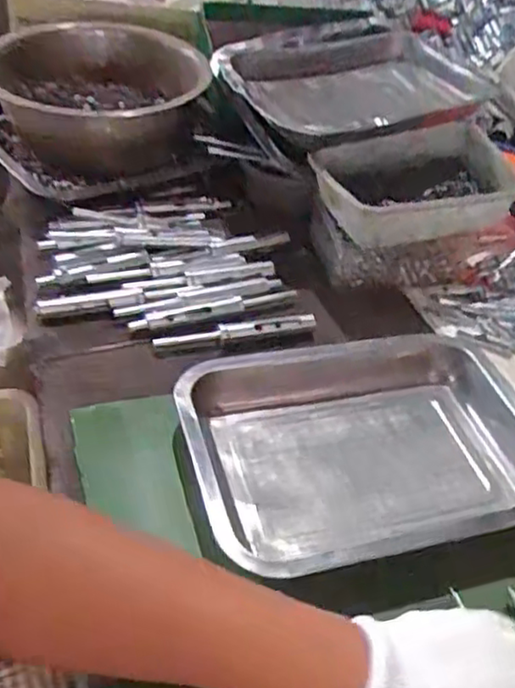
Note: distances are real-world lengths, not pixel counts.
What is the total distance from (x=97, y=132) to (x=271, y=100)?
0.182 meters

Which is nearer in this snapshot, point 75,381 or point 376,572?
point 376,572

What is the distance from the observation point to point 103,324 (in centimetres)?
58.9

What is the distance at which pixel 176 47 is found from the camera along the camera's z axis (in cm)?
80.7

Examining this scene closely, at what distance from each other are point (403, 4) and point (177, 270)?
71.6 centimetres

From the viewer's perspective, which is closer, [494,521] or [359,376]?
[494,521]

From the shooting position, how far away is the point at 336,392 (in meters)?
0.538

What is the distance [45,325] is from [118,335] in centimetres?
6.0

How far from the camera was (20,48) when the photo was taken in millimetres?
767

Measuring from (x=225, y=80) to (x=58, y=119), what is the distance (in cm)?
17.3

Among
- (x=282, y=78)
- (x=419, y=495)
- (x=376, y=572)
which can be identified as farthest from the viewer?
(x=282, y=78)

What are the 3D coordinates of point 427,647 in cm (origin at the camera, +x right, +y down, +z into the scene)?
(8.3, 14.8, 31.3)

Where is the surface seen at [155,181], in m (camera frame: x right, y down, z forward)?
(-0.105, -0.166, 0.732)

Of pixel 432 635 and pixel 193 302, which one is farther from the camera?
pixel 193 302

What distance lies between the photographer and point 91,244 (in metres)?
0.654

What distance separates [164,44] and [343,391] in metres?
0.498

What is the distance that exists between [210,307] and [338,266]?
0.434ft

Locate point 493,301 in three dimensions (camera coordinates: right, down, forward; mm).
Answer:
(223, -40, 637)

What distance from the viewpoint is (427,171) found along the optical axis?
2.429 feet

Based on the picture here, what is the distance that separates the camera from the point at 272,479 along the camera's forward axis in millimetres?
477

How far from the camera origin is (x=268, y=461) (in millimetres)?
487

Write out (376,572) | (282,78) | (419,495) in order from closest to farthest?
(376,572) < (419,495) < (282,78)

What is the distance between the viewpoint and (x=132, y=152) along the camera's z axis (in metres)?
0.708
